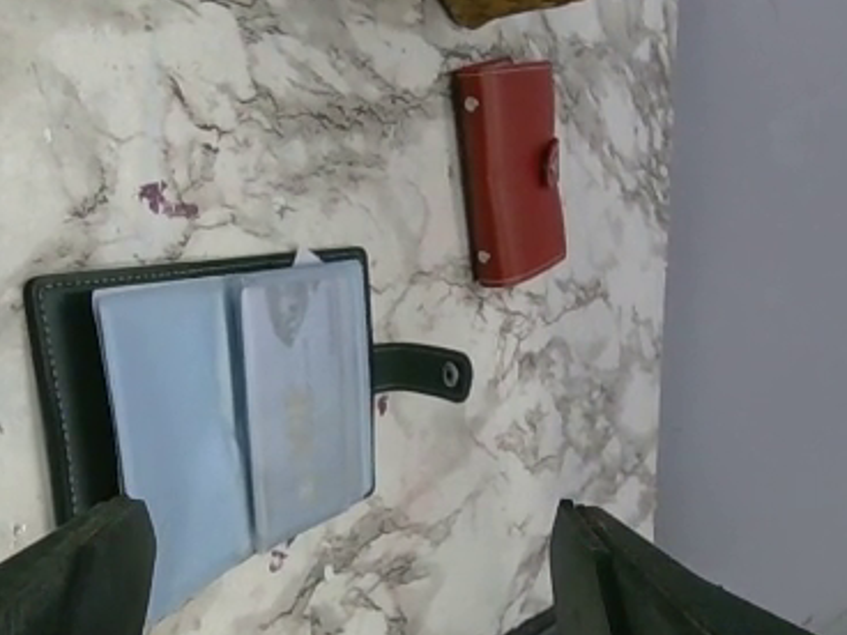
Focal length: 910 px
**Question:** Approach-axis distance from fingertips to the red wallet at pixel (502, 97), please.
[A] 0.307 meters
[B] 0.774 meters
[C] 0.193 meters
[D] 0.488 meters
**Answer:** A

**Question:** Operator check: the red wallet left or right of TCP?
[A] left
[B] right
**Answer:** B

